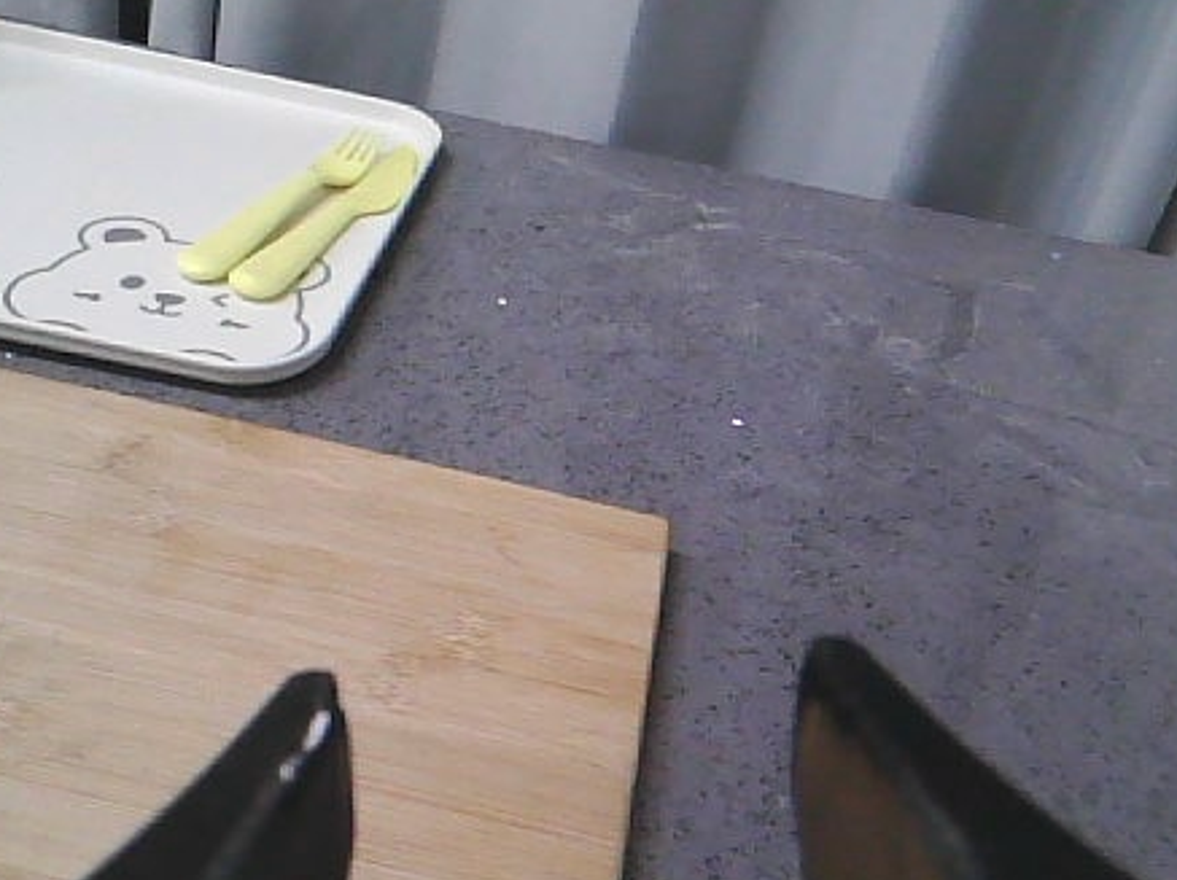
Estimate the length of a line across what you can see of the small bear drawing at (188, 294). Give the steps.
True size ~ 10.4 cm
Edge pixels: (52, 261), (306, 323)
Size in the image = sqrt((306 - 52)**2 + (323 - 261)**2) = 261 px
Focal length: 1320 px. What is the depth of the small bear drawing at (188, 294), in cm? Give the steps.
Depth = focal length * true size / size in the image = 1320 * 10.4 / 261 = 52.6 cm
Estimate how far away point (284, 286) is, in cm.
53.8
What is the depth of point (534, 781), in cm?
33.7
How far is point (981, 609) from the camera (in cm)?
44.9
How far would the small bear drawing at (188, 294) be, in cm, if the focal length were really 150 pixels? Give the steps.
Depth = focal length * true size / size in the image = 150 * 10.4 / 261 = 6.0 cm
